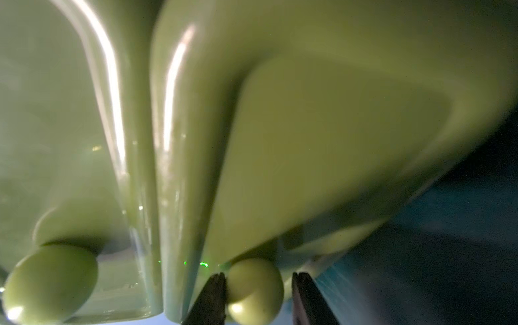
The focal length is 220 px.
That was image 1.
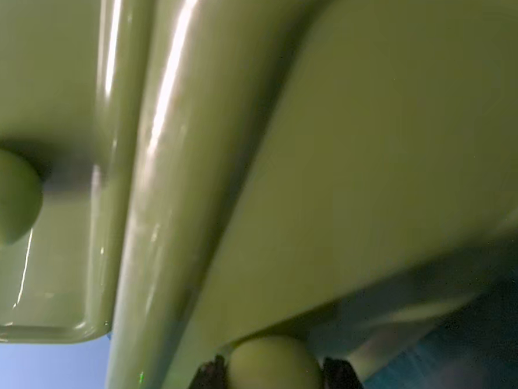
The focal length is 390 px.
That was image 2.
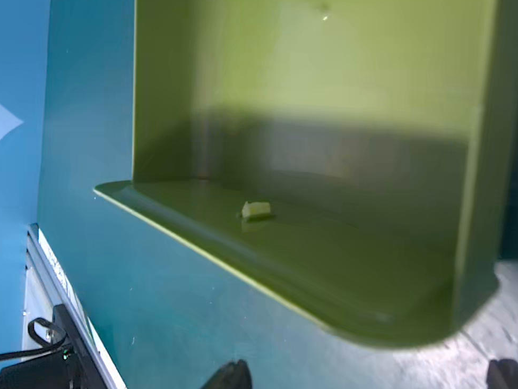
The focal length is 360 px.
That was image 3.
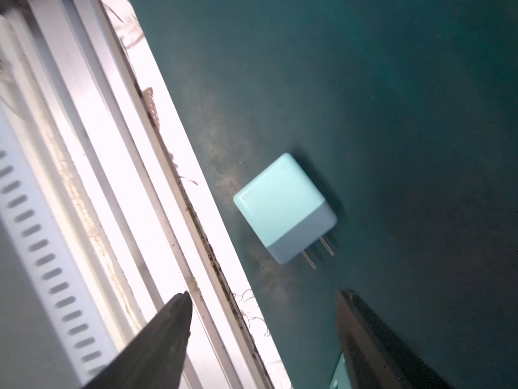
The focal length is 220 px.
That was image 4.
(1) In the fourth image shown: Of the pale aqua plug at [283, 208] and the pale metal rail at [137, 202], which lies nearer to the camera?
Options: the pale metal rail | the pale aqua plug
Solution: the pale aqua plug
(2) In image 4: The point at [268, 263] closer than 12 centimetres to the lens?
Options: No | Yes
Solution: No
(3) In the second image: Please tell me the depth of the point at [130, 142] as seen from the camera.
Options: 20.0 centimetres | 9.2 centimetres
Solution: 9.2 centimetres
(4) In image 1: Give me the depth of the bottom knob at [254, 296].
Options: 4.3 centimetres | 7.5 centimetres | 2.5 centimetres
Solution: 7.5 centimetres
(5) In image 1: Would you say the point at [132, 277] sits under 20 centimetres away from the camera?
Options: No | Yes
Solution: Yes
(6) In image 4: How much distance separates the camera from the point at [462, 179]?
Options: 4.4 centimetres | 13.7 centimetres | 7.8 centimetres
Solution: 13.7 centimetres
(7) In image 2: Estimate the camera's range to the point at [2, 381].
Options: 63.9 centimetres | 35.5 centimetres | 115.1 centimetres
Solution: 63.9 centimetres
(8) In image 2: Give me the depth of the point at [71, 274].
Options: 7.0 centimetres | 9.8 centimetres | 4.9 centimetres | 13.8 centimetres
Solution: 13.8 centimetres
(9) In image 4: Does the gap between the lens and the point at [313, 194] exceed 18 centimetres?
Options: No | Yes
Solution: No
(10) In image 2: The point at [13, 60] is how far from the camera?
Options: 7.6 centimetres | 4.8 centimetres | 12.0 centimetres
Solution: 7.6 centimetres
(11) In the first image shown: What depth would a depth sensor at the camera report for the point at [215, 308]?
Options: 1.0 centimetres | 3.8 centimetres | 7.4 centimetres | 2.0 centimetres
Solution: 7.4 centimetres
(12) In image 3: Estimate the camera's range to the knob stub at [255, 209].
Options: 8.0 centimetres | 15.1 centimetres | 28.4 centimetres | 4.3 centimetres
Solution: 15.1 centimetres
